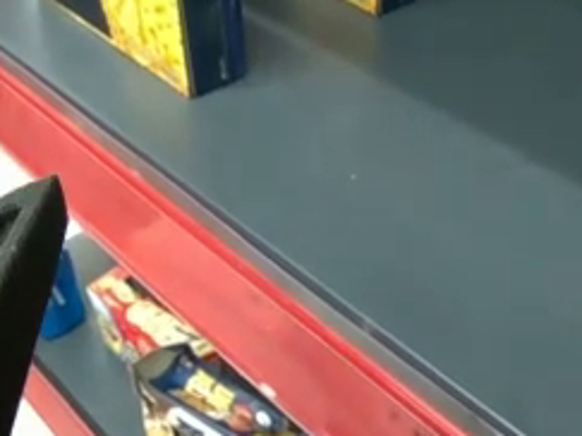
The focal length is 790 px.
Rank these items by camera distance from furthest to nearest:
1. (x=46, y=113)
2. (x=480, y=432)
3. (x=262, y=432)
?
(x=262, y=432) > (x=46, y=113) > (x=480, y=432)

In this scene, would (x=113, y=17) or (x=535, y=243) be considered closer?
(x=535, y=243)

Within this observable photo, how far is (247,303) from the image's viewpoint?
327 millimetres

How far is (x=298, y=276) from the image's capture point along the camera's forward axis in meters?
0.313

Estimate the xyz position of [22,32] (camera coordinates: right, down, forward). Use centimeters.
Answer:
(-15.2, -10.6, 45.5)

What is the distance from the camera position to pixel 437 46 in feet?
1.405

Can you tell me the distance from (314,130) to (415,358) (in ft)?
0.458

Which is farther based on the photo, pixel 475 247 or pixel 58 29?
pixel 58 29

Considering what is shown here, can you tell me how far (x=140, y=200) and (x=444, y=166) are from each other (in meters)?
0.140

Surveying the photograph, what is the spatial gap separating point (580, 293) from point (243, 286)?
5.31 inches

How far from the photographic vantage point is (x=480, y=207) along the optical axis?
13.29 inches

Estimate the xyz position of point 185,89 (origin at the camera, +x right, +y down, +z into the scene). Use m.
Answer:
(-0.052, -0.065, 0.400)

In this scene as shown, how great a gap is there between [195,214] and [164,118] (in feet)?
0.233

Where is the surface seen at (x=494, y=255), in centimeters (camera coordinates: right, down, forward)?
(8.3, 1.5, 31.6)

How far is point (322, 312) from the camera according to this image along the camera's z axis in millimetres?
300

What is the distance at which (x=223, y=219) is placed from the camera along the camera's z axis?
0.339 meters

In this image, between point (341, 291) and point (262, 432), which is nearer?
point (341, 291)

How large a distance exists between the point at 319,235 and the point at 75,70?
0.596ft

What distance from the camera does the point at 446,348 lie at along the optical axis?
284mm

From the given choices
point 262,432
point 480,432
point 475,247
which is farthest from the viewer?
point 262,432

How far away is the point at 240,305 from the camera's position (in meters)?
0.330

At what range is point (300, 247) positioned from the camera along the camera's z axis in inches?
12.74

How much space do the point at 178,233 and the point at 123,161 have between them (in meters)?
0.050
